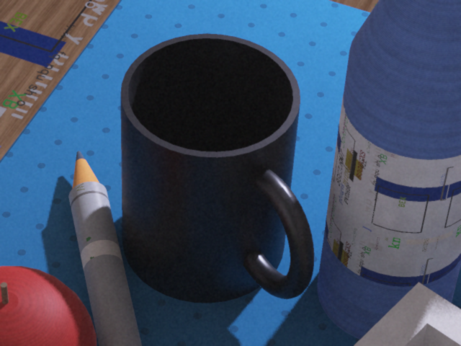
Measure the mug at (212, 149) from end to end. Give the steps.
True span ≈ 11.7 cm
Edges: (206, 34), (221, 301)
Span in the image = √((221 − 206)² + (301 − 34)²) = 267 px
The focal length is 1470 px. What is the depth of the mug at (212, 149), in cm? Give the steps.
Depth = focal length × true span / span in the image = 1470 × 11.7 / 267 = 64.4 cm
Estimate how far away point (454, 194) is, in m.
0.573
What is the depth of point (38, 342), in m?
0.557
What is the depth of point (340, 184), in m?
0.591
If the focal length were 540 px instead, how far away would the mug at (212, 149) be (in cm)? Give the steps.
Depth = focal length × true span / span in the image = 540 × 11.7 / 267 = 23.7 cm
